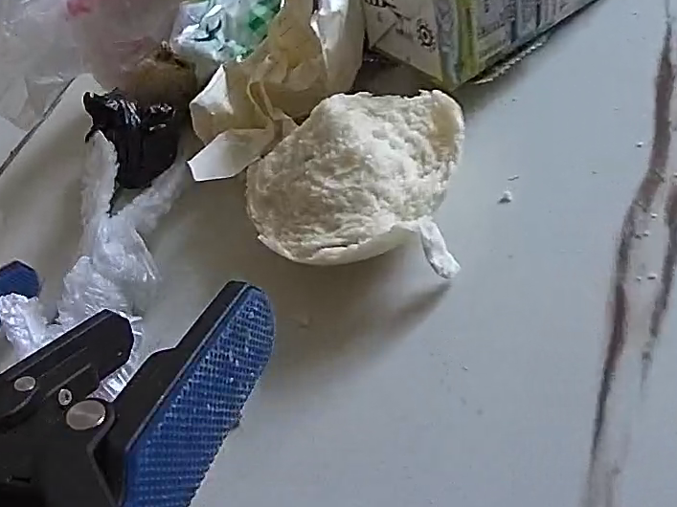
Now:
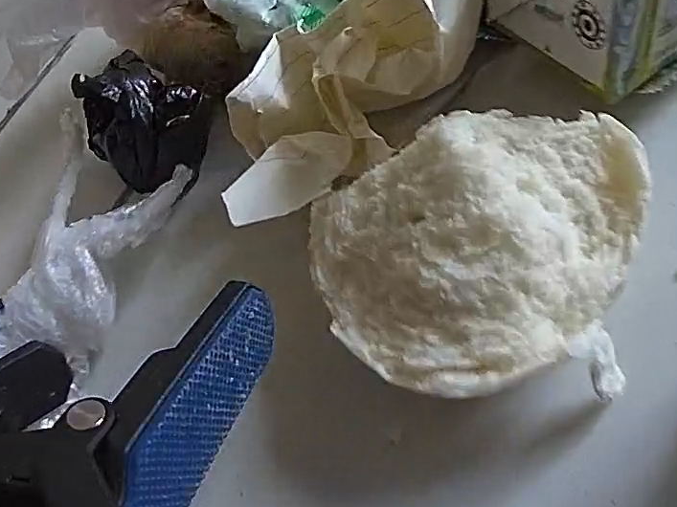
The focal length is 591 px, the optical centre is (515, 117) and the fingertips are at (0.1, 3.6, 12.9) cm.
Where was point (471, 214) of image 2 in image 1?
[340, 149]
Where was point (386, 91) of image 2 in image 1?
[293, 89]
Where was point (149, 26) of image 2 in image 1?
[130, 72]
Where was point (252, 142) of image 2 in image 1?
[207, 135]
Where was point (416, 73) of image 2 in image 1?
[311, 75]
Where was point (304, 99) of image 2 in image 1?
[243, 108]
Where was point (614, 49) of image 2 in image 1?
[442, 49]
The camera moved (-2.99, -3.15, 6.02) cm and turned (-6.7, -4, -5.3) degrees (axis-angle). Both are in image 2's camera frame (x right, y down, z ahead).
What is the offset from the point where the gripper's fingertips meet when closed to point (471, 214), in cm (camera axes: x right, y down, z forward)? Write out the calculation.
Same point in image 1: (340, 149)
Lens distortion: small
With the camera's turn undone = (340, 149) rotated by (6.7, 4, 5.3) degrees = (385, 66)
Disparity in y = 66 - 214 = -148 px
Pixels from centre = 66 - 117 = -51 px
Depth = (focal length * move down - pixels from centre * move ahead) / disparity = (591 * (-3.15) - (-51) * 6.02) / (-148) = (-1861.65 - (-307.02)) / (-148) = -1554.63 / (-148) = 10.5 cm
Right of the camera = (x - centre x) * depth / focal length = (471 - 515) * 10.5 / 591 = -0.8 cm
Down from the camera = (y - centre y) * depth / focal length = (214 - 117) * 10.5 / 591 = 1.7 cm
Offset = (right, down, depth) - fingertips = (-0.8, 1.7, 10.5) - (0.1, 3.6, 12.9) = (-0.9, -1.9, -2.4) cm
Would closing now pinch that exact spot? no
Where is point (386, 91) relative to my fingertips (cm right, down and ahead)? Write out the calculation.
Same point in image 1: (293, 89)
Lens distortion: small
With the camera's turn undone = (293, 89) rotated by (6.7, 4, 5.3) degrees = (343, 2)
Disparity in y = 2 - 91 = -89 px
Pixels from centre = 2 - 117 = -115 px
Depth = (focal length * move down - pixels from centre * move ahead) / disparity = (591 * (-3.15) - (-115) * 6.02) / (-89) = (-1861.65 - (-692.3)) / (-89) = -1169.35 / (-89) = 13.1 cm
Right of the camera = (x - centre x) * depth / focal length = (386 - 515) * 13.1 / 591 = -2.9 cm
Down from the camera = (y - centre y) * depth / focal length = (91 - 117) * 13.1 / 591 = -0.6 cm
Offset = (right, down, depth) - fingertips = (-2.9, -0.6, 13.1) - (0.1, 3.6, 12.9) = (-3.0, -4.2, 0.2) cm
Would closing now pinch that exact spot? no
